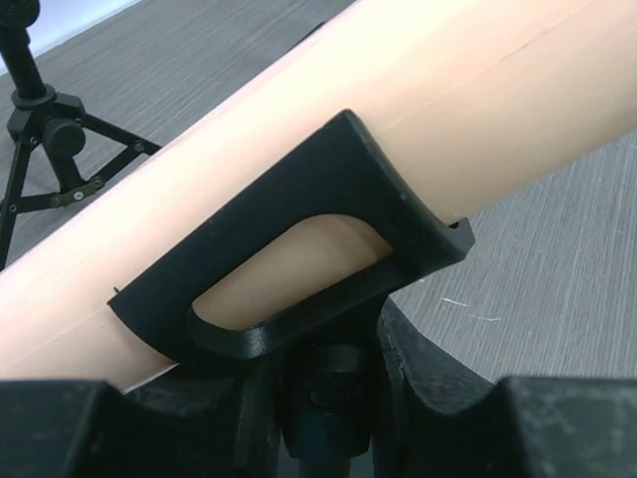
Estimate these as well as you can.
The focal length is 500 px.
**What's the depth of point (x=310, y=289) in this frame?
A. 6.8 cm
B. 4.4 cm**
A

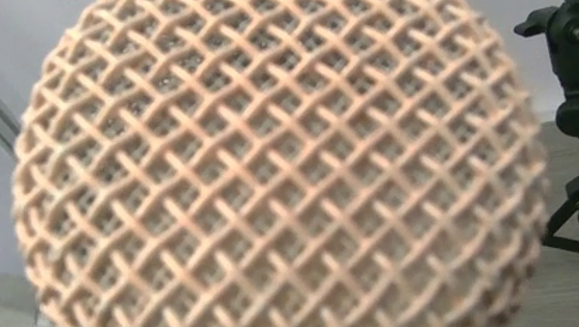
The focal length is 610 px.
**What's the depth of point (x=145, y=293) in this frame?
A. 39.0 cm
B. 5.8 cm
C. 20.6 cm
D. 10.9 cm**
B

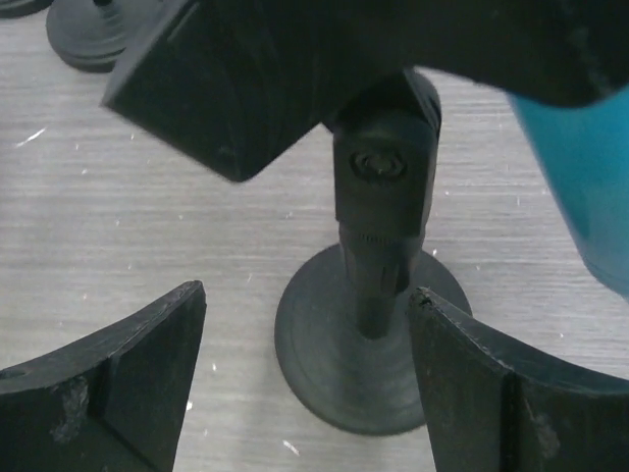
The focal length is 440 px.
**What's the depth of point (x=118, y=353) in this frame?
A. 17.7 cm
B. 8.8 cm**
B

